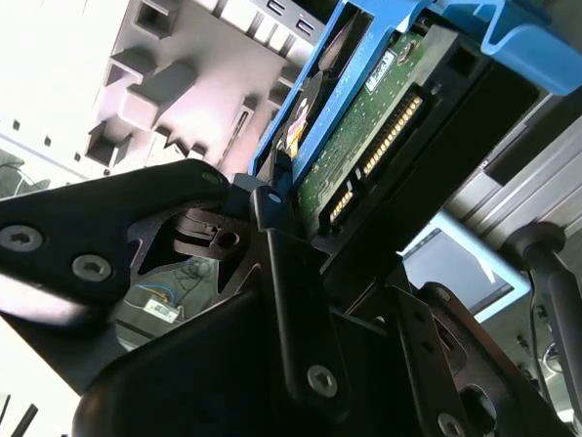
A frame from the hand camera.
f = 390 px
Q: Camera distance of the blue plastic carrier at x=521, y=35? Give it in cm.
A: 7.4cm.
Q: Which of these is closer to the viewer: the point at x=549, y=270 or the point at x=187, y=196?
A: The point at x=187, y=196.
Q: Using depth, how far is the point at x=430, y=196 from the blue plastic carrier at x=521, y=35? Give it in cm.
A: 3.9cm.
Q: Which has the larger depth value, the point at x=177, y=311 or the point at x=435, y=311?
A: The point at x=177, y=311.
